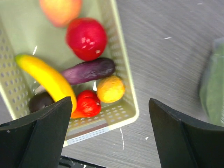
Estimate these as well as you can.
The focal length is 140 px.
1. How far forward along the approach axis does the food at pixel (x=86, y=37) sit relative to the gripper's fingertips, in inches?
The food at pixel (x=86, y=37) is 4.8 inches ahead.
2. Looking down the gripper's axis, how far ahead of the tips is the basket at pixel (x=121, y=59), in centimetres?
About 11.9 centimetres along the axis.
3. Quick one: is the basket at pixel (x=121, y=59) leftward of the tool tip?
No
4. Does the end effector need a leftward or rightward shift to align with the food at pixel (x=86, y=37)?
Should be left.
